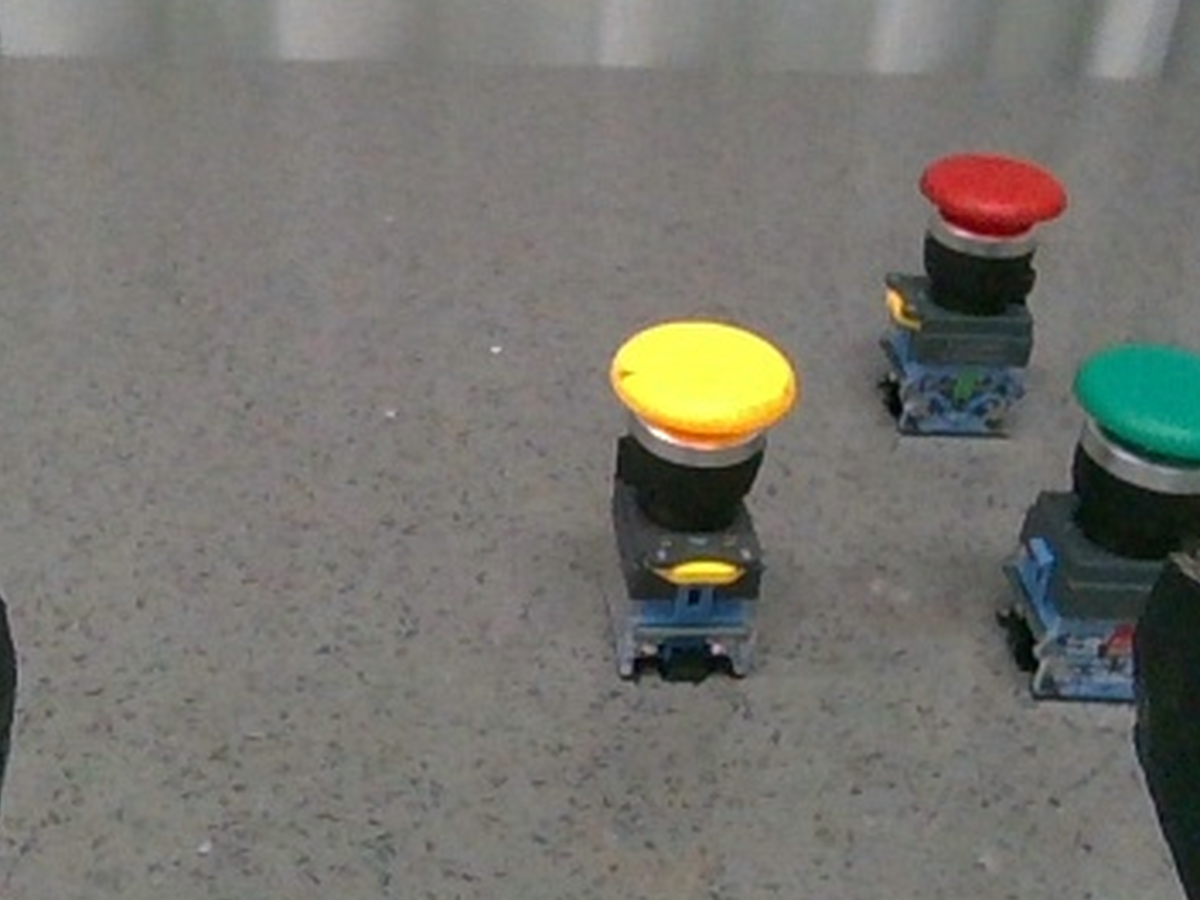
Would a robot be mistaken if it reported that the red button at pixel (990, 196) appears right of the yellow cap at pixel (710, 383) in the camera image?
No
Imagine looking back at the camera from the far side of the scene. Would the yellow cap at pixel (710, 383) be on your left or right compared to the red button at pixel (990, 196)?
Right
